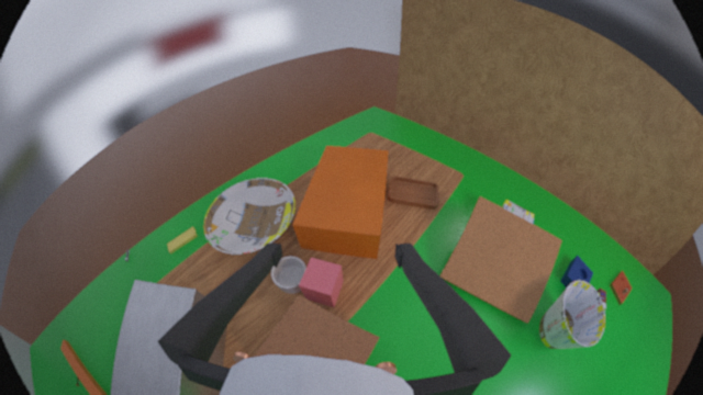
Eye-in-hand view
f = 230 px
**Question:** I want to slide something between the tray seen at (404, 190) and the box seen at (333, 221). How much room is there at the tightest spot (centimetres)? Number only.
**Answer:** 0.7

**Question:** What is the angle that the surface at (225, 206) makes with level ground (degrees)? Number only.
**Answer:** 41

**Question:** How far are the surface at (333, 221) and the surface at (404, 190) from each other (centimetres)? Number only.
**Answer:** 18.2

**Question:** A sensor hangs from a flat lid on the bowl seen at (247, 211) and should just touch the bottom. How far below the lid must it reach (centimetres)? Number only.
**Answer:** 3.9

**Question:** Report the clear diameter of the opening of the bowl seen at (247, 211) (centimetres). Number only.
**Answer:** 15.8

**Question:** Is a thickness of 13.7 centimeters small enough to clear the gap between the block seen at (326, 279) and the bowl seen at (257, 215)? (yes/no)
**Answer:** no

